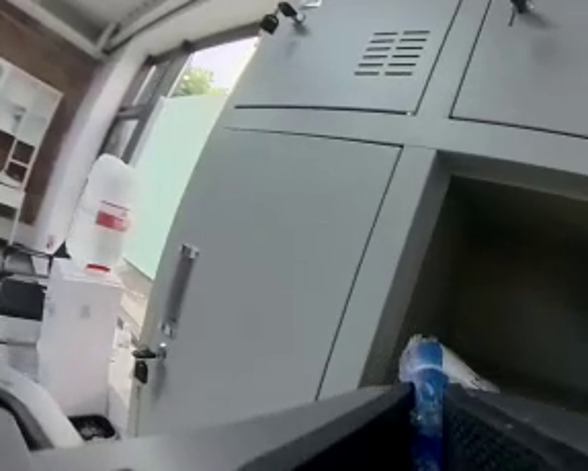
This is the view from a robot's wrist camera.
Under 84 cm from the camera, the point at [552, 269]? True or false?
true
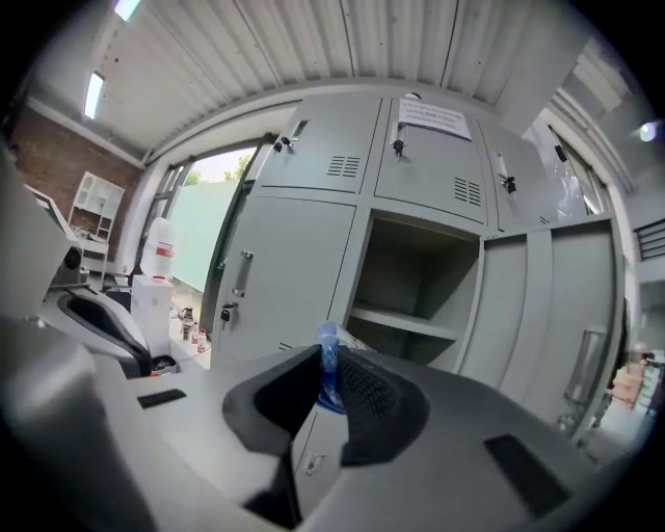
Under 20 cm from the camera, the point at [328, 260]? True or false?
false
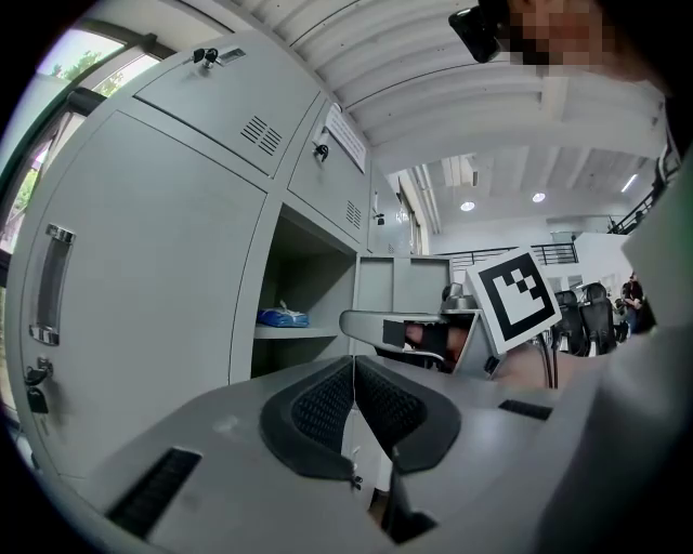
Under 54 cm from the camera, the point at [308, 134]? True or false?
true
